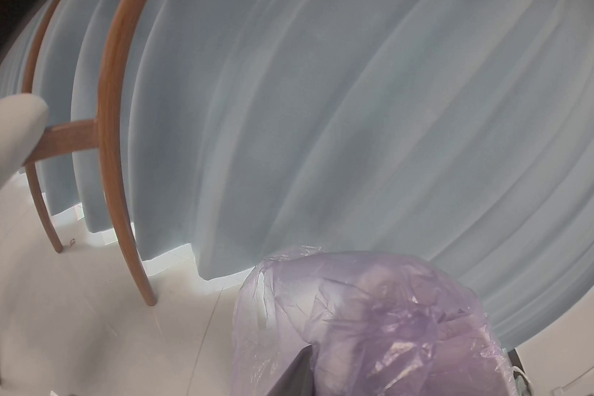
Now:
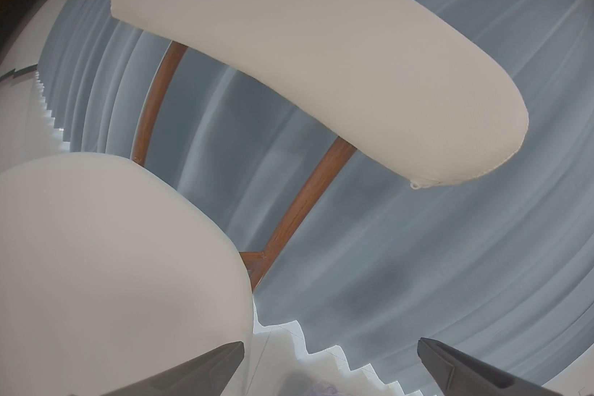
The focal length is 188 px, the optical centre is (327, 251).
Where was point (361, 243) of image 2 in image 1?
[281, 83]
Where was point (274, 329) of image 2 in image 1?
[223, 286]
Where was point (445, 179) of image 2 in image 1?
moved
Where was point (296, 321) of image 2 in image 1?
[251, 266]
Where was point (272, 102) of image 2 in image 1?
out of view
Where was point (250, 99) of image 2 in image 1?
out of view
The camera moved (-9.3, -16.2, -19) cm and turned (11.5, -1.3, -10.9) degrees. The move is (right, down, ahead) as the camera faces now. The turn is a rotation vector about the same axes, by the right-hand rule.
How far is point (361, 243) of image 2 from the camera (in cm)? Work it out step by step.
Same point in image 1: (281, 83)
Lens distortion: too large to triangulate
Depth ≈ 41.5 cm
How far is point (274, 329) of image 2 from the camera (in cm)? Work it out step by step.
Same point in image 1: (223, 286)
Lens distortion: too large to triangulate
Depth ≈ 66.1 cm
